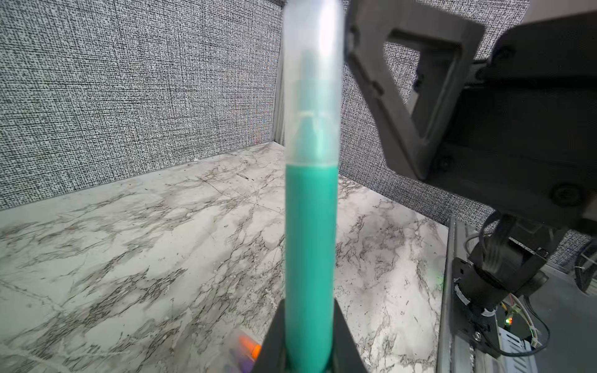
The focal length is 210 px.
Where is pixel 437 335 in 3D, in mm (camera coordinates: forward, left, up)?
(336, -213, -221)

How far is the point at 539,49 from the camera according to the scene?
78 millimetres

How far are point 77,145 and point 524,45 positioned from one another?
68.2cm

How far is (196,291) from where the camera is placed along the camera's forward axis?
12.48 inches

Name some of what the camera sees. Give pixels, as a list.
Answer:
- green pen [309, 241]
- clear cap [312, 81]

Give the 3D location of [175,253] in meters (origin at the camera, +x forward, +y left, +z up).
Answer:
(0.362, 0.226, -0.104)

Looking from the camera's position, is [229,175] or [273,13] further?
[273,13]

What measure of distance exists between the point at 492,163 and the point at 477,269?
1.326ft

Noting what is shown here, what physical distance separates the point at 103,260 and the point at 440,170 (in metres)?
0.46

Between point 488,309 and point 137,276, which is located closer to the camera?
point 137,276

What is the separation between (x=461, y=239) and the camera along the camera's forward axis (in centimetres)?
56.3

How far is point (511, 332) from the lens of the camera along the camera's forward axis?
366 mm

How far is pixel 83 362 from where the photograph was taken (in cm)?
23.1

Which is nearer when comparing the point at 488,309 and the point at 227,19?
the point at 488,309

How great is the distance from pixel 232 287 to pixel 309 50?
0.36 metres

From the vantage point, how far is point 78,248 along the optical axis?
1.097ft

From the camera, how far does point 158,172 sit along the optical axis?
54.3 cm

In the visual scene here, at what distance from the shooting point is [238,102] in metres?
0.74
